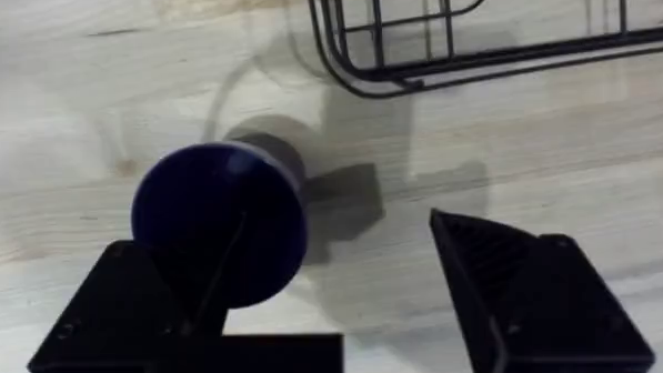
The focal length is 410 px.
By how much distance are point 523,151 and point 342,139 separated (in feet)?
0.42

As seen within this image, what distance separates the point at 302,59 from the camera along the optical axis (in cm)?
26.3

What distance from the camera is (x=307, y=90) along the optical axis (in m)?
0.27

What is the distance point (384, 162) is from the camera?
0.28 metres

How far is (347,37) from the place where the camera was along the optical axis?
0.858 ft

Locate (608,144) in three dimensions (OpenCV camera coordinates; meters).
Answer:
(0.195, -0.029, 0.285)

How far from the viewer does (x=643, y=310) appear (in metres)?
0.31

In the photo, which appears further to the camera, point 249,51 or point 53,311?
point 53,311

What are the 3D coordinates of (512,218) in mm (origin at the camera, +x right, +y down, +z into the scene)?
(130, 23, 292)

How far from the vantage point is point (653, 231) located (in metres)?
0.30

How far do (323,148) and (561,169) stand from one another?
0.17 meters

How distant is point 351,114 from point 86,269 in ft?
0.69

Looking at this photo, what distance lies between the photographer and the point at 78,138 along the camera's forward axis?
0.27 meters

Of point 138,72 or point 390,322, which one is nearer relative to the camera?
point 138,72

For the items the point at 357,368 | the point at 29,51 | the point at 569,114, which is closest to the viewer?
the point at 29,51

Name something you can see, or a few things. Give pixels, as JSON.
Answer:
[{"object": "black wire rack", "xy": [474, 46]}, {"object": "navy cup", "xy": [219, 217]}]

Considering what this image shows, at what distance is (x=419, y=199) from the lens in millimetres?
286

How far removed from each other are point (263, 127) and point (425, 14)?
128 mm
